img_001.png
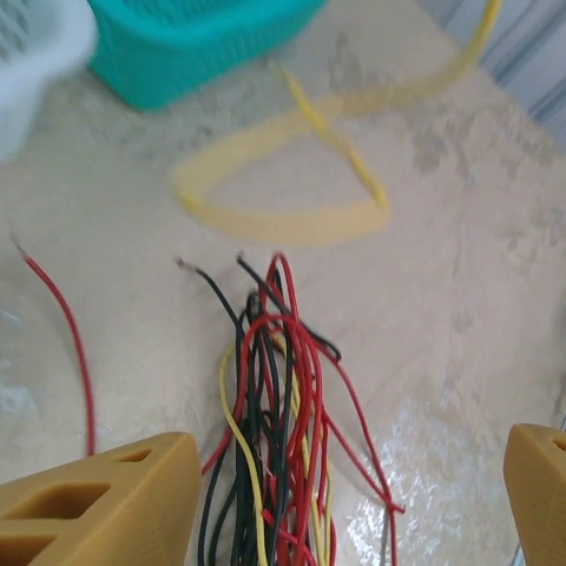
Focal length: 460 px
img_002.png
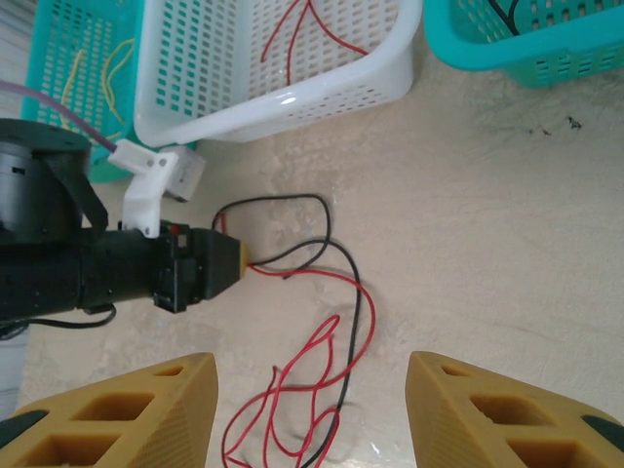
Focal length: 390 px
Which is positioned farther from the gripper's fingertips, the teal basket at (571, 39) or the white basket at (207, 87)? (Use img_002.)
The white basket.

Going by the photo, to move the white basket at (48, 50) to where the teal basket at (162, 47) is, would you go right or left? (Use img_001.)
Right.

